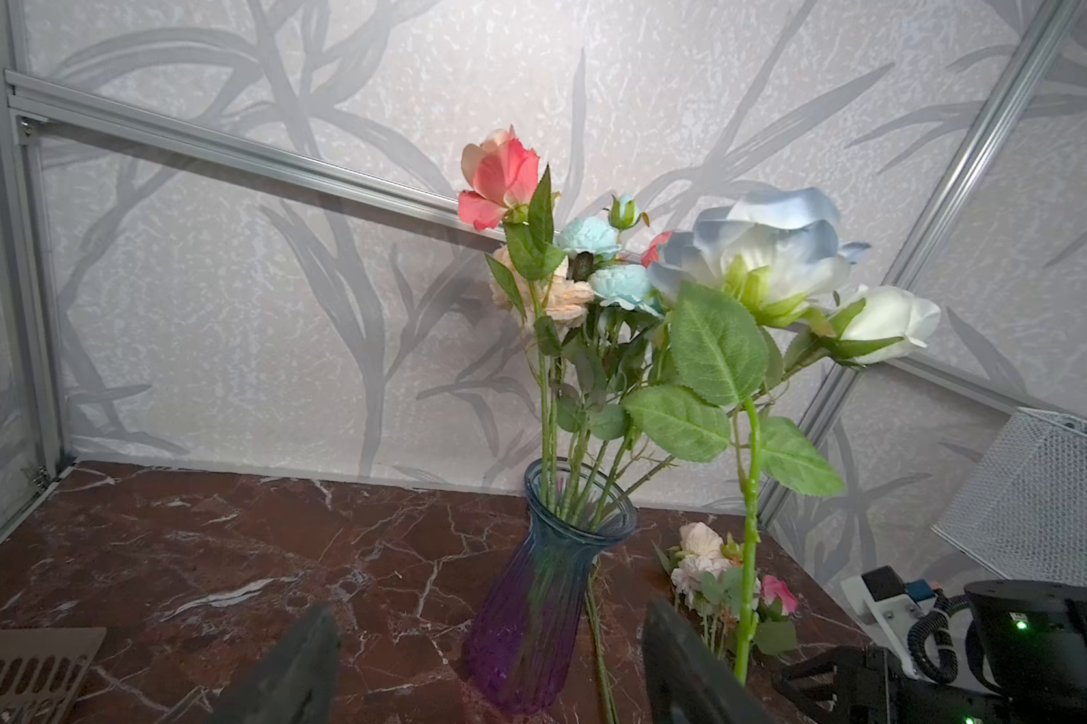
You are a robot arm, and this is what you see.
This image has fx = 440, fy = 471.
Would a ruler show the pale pink rose near (498, 164) as wider than 20 cm?
Answer: No.
Which is the far one, the stem near (610, 707) or the pale pink rose near (498, 164)?
Answer: The stem.
